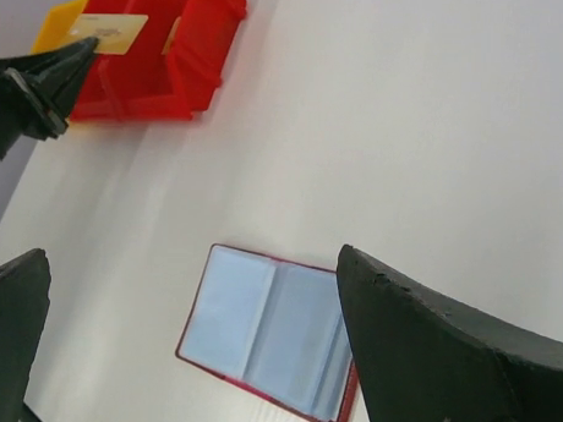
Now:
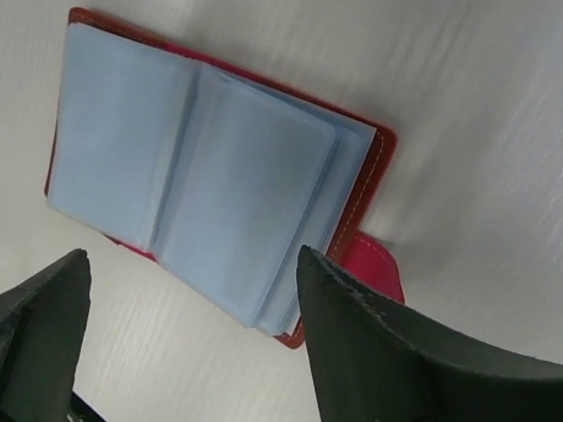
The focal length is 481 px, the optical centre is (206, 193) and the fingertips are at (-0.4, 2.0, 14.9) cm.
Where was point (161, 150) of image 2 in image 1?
[256, 311]
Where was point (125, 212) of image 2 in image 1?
[229, 354]
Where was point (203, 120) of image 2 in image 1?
[280, 292]
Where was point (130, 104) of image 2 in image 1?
[240, 286]
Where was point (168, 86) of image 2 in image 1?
[262, 275]
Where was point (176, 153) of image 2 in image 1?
[264, 312]
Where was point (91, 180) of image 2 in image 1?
[211, 334]
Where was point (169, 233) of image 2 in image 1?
[257, 363]
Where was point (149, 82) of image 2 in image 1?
[252, 273]
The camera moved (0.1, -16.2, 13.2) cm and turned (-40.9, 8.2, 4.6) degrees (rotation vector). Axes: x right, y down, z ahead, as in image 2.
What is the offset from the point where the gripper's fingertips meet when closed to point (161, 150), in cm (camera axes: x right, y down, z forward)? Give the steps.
In image 1: (256, 311)
Lens distortion: small
Corrected for the turn = (256, 311) rotated by (40.9, -8.2, -4.6) degrees = (180, -55)
Disparity in y = -55 − 150 = -205 px
Pixels from centre = -55 − 193 = -248 px
Depth = (focal length × move down − pixels from centre × move ahead) / disparity = (481 × (-16.2) − (-248) × 13.2) / (-205) = (-7792.2 − (-3273.6)) / (-205) = -4518.6 / (-205) = 22.0 cm
Right of the camera = (x − centre x) × depth / focal length = (161 − 206) × 22.0 / 481 = -2.1 cm
Down from the camera = (y − centre y) × depth / focal length = (150 − 193) × 22.0 / 481 = -2.0 cm
Offset = (right, down, depth) − fingertips = (-2.1, -2.0, 22.0) − (-0.4, 2.0, 14.9) = (-1.7, -4.0, 7.1) cm
Between the fingers? no
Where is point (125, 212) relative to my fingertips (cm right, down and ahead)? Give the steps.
In image 1: (229, 354)
Lens distortion: small
Corrected for the turn = (229, 354) rotated by (40.9, -8.2, -4.6) degrees = (155, -5)
Disparity in y = -5 − 212 = -217 px
Pixels from centre = -5 − 193 = -198 px
Depth = (focal length × move down − pixels from centre × move ahead) / disparity = (481 × (-16.2) − (-198) × 13.2) / (-217) = (-7792.2 − (-2613.6)) / (-217) = -5178.6 / (-217) = 23.9 cm
Right of the camera = (x − centre x) × depth / focal length = (125 − 206) × 23.9 / 481 = -4.0 cm
Down from the camera = (y − centre y) × depth / focal length = (212 − 193) × 23.9 / 481 = 0.9 cm
Offset = (right, down, depth) − fingertips = (-4.0, 0.9, 23.9) − (-0.4, 2.0, 14.9) = (-3.6, -1.1, 9.0) cm
Between the fingers? no
